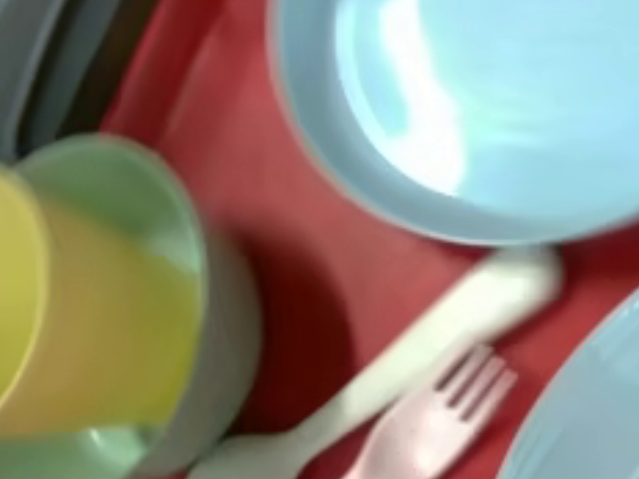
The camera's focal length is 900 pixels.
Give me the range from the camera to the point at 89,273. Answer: 25.3 cm
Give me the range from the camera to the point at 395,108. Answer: 29.8 cm
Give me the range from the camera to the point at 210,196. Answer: 33.7 cm
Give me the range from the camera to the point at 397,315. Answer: 28.1 cm
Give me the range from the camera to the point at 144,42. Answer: 35.6 cm
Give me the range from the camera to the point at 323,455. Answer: 28.3 cm
